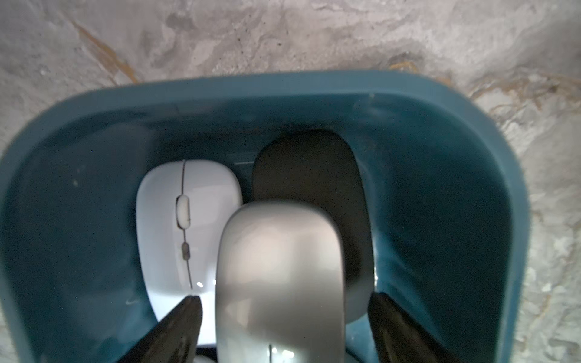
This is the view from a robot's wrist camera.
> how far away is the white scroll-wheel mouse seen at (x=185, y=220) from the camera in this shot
97 millimetres
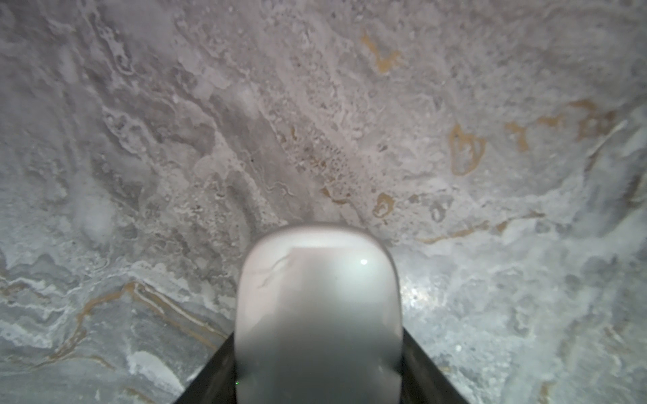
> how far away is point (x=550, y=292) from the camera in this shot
90 millimetres
